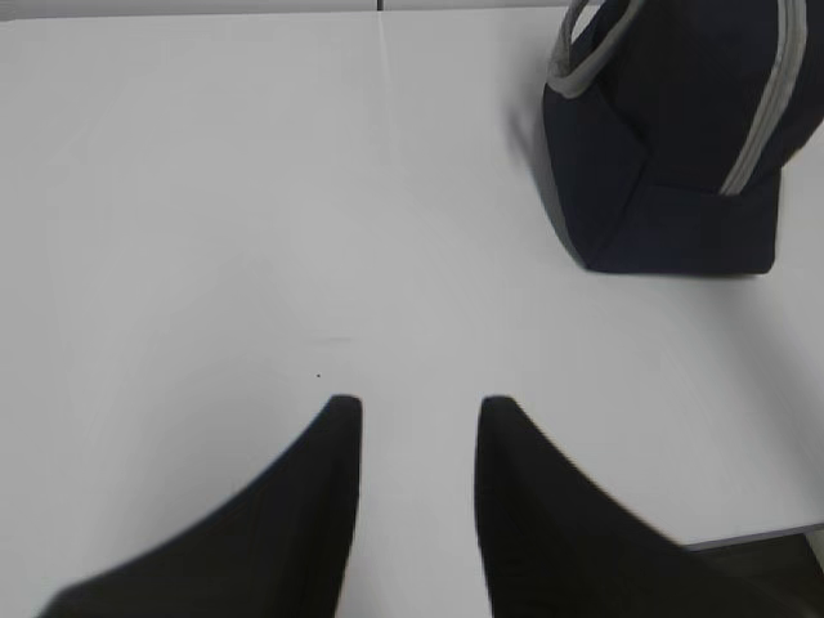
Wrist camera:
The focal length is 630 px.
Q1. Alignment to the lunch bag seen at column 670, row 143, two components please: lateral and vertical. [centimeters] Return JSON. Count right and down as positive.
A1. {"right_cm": 15.7, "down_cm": -1.4}

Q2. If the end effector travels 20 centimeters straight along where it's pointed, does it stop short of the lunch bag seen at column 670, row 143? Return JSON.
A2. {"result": true}

